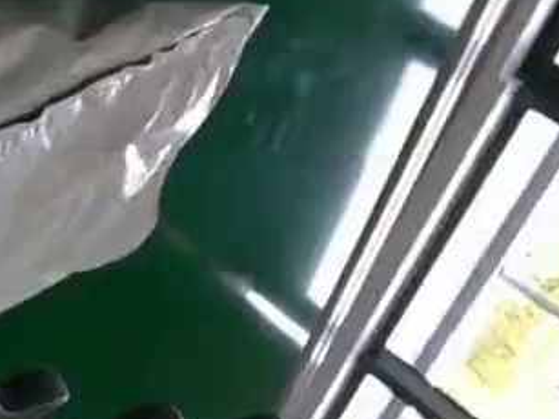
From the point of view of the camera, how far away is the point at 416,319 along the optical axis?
346.4cm

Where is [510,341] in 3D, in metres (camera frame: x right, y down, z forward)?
(0.898, 0.526, 3.293)

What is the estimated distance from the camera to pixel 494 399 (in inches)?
131.20

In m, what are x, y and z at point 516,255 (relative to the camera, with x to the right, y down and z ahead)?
(0.904, 0.183, 3.245)

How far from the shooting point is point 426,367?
11.346ft

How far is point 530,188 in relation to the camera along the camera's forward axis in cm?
319.4

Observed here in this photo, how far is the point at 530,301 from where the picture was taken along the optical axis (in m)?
3.223

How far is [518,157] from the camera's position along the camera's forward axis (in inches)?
126.54

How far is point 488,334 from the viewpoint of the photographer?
3339 mm

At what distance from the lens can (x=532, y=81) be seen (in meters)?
3.128

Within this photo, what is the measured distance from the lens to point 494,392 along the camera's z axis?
3.332m

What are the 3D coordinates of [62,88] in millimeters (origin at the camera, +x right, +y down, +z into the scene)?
(-58, -32, 205)
